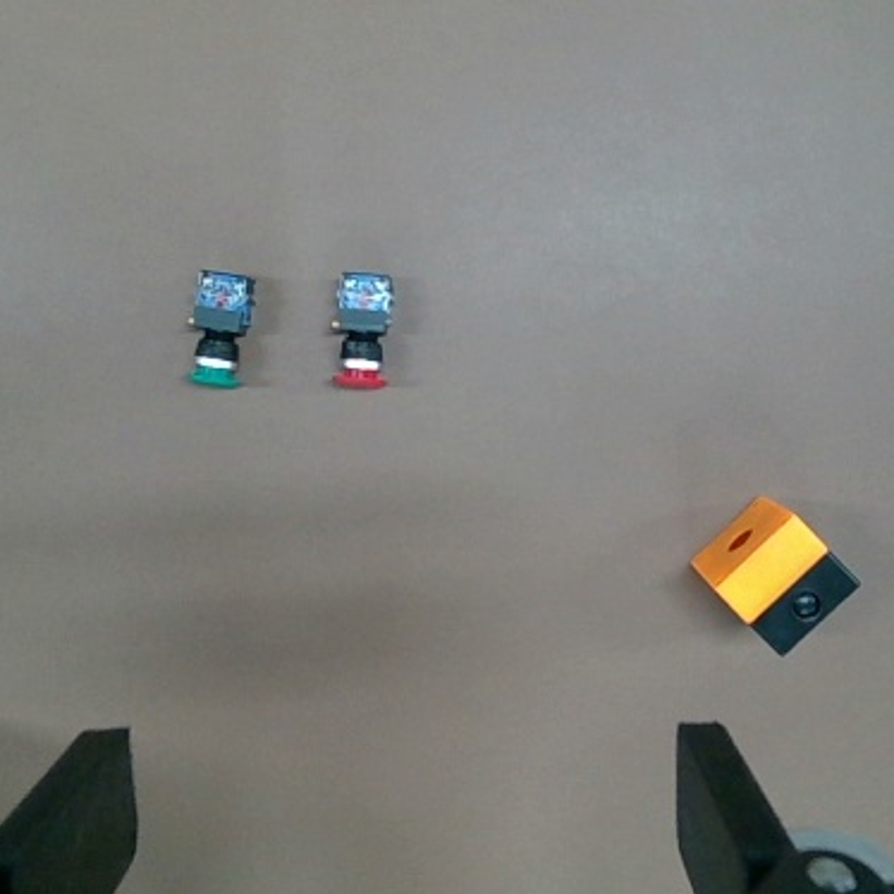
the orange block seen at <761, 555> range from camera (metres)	0.59
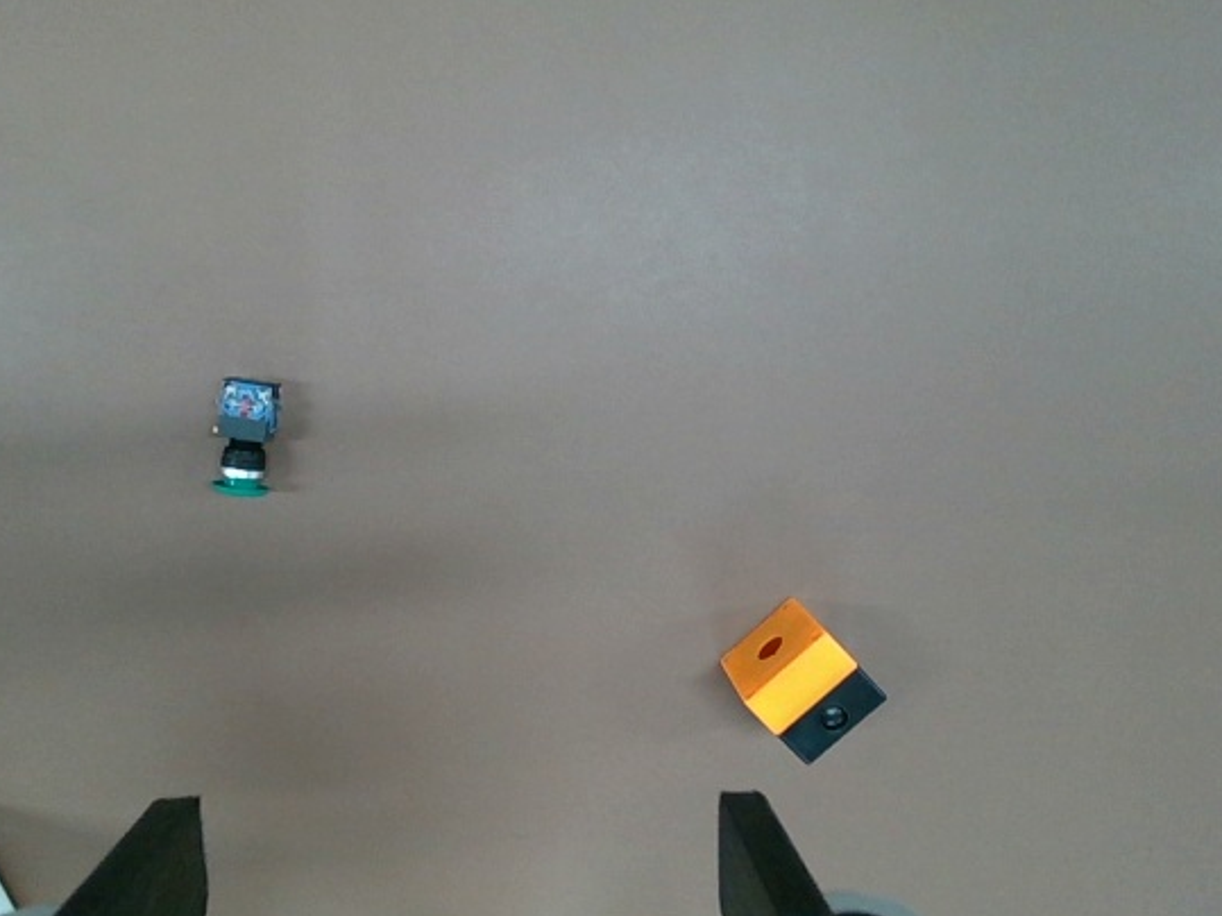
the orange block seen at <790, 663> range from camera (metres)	0.57
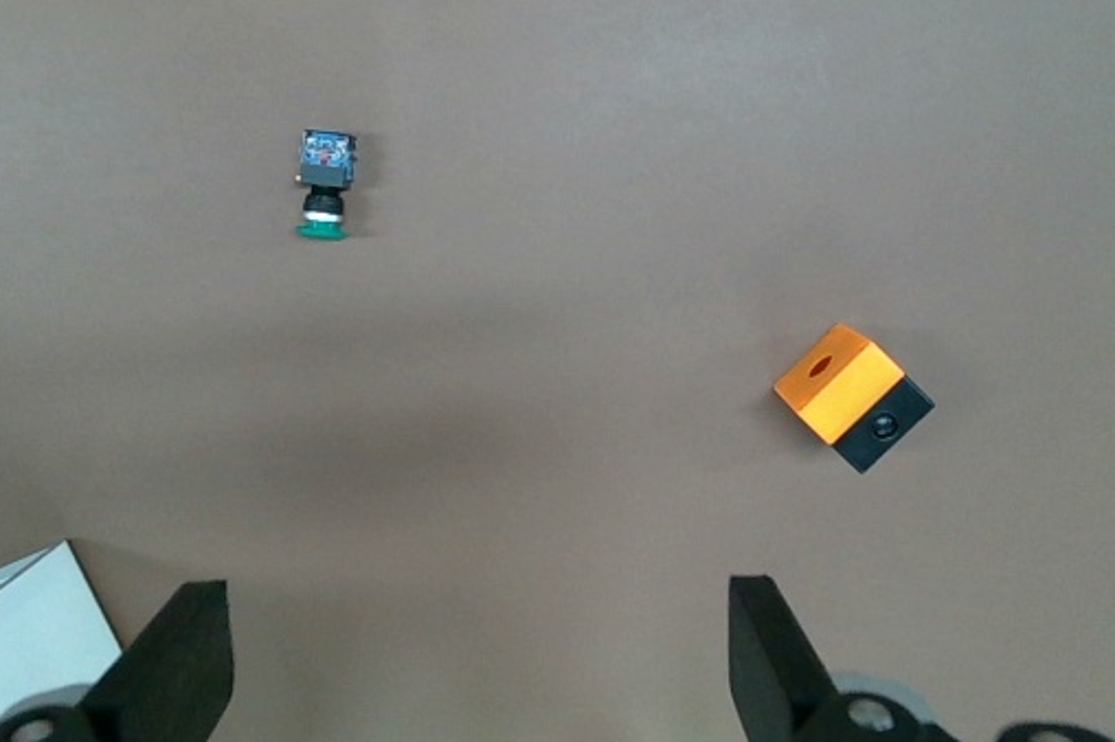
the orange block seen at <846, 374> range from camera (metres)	0.58
